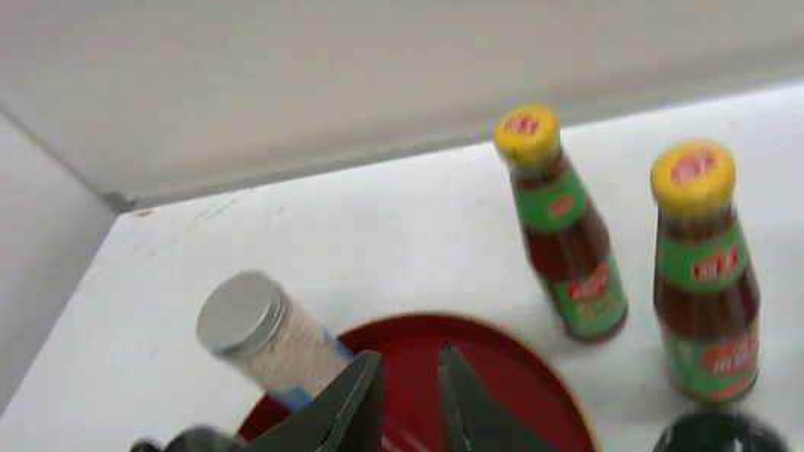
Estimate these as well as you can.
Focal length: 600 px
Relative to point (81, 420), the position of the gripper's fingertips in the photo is higher.
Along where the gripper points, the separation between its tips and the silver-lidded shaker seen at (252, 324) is 5.1 inches.
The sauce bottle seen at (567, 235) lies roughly 8.5 inches from the fingertips.
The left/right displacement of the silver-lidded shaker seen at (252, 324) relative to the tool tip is 3.9 inches left.
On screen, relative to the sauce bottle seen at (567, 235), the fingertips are lower.
